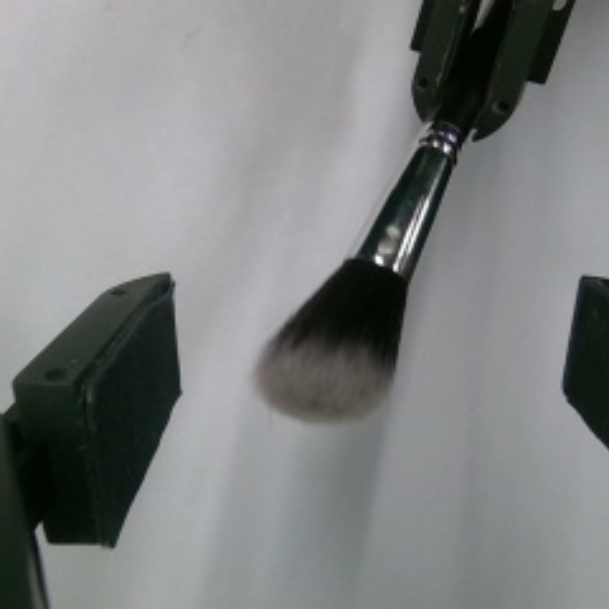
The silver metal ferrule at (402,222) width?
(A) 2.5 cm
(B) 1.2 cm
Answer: B
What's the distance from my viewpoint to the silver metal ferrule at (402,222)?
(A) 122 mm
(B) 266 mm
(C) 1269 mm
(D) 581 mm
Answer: A
